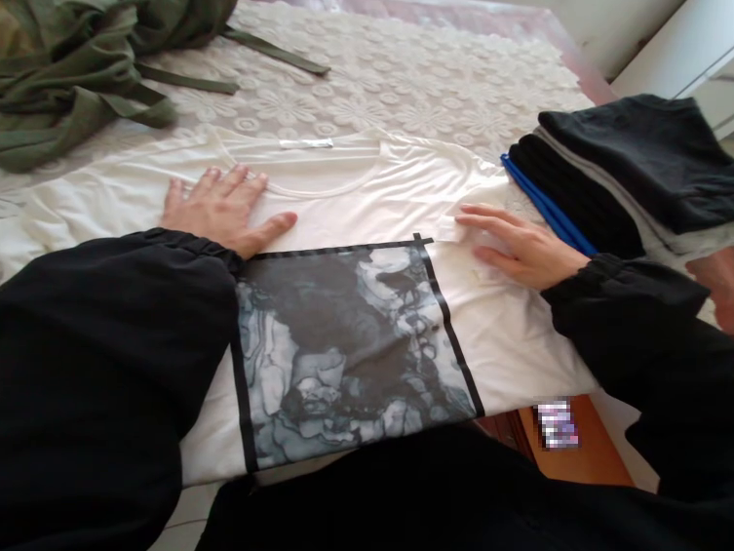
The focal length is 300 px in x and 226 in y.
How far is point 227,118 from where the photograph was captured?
0.444 meters

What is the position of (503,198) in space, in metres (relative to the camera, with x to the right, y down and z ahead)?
(0.180, -0.132, 0.393)

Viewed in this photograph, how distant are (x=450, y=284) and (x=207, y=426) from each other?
285 millimetres

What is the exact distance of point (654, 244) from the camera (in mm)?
313

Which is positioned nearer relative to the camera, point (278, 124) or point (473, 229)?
point (473, 229)

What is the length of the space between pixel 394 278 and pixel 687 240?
1.075ft

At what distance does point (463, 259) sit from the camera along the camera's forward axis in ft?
1.145

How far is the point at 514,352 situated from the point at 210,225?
343mm

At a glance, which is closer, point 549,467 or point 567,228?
point 567,228

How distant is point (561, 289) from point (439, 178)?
254 millimetres

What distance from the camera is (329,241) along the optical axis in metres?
0.355

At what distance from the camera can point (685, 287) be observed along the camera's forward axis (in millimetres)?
234

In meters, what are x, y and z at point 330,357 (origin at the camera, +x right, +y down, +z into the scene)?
(-0.033, 0.104, 0.289)

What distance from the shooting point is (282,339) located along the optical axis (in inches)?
11.75

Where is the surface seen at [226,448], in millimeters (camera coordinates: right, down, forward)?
(-115, 191, 250)

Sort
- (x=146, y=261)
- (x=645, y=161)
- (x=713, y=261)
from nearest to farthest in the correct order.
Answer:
(x=146, y=261) → (x=645, y=161) → (x=713, y=261)

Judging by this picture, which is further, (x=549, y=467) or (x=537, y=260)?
(x=549, y=467)

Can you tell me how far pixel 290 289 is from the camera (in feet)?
1.065

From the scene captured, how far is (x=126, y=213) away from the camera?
353 mm

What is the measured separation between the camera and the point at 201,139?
0.415 metres

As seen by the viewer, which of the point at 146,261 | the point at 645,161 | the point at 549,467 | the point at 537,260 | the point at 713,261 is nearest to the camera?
the point at 146,261

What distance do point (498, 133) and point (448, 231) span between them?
0.908 ft

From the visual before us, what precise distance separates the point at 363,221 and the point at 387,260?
7.1 cm
